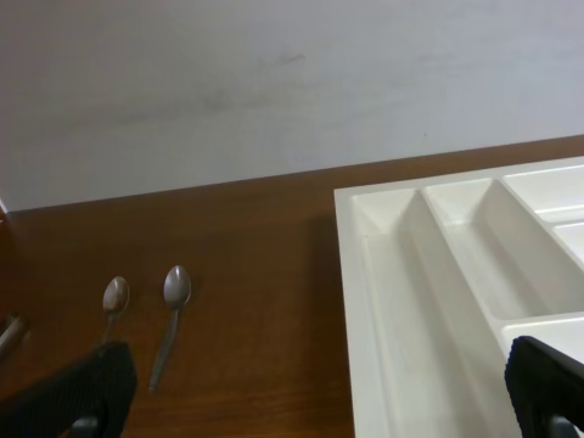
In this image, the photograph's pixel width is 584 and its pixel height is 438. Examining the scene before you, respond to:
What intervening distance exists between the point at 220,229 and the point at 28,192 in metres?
0.388

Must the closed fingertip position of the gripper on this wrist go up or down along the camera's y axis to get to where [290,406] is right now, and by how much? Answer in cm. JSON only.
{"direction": "down", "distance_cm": 9.9}

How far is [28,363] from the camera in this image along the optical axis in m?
0.372

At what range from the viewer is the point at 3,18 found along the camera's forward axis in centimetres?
56.4

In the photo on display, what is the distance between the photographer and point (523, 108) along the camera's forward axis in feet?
1.848

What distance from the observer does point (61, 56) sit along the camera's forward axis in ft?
1.900

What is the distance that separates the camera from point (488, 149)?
58.8cm

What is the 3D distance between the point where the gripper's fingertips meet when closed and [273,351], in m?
0.245

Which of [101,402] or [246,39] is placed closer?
[101,402]

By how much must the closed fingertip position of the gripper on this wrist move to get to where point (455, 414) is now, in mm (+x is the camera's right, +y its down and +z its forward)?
(101, 94, 155)

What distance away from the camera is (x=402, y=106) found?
57.6 centimetres

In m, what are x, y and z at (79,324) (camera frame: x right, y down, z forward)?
(-0.209, 0.104, 0.406)

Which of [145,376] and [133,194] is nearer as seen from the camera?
[145,376]

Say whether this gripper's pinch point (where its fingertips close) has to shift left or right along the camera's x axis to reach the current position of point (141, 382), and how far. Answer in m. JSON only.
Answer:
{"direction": "left", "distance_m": 0.126}

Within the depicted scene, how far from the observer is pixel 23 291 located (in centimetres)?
48.0

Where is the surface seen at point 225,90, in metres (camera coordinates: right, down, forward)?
(-0.095, -0.186, 0.582)

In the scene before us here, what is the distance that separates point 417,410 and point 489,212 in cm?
24.0

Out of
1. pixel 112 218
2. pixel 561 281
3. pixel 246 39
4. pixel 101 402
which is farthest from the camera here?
pixel 112 218

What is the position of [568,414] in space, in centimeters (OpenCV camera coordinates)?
(5.2, 3.6, 6.9)

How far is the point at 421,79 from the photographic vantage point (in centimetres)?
55.6

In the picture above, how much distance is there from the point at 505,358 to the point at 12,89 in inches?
28.05

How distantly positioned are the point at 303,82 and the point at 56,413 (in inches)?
21.72

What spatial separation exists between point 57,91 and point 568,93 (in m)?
0.752

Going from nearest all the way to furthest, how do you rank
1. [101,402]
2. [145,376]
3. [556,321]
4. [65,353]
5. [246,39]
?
[101,402], [556,321], [145,376], [65,353], [246,39]

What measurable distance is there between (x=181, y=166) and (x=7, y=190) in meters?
0.302

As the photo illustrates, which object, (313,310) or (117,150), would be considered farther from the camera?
(117,150)

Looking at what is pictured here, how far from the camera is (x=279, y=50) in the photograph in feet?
1.809
